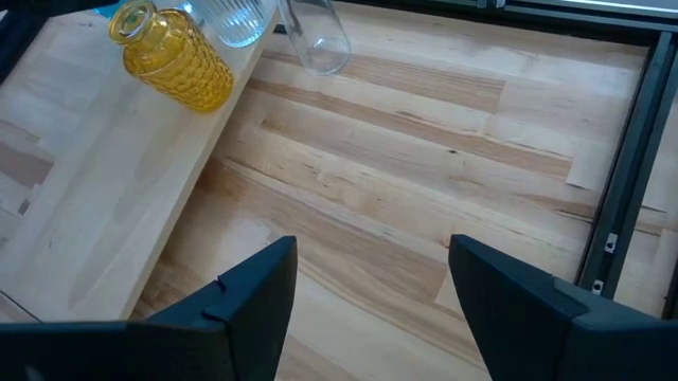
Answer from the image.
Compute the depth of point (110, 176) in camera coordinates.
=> 37.0 centimetres
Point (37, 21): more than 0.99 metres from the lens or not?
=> no
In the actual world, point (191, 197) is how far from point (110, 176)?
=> 8.6 centimetres
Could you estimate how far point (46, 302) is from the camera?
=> 34.1 centimetres
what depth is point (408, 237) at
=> 30.8 centimetres
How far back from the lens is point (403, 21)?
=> 38.2 centimetres
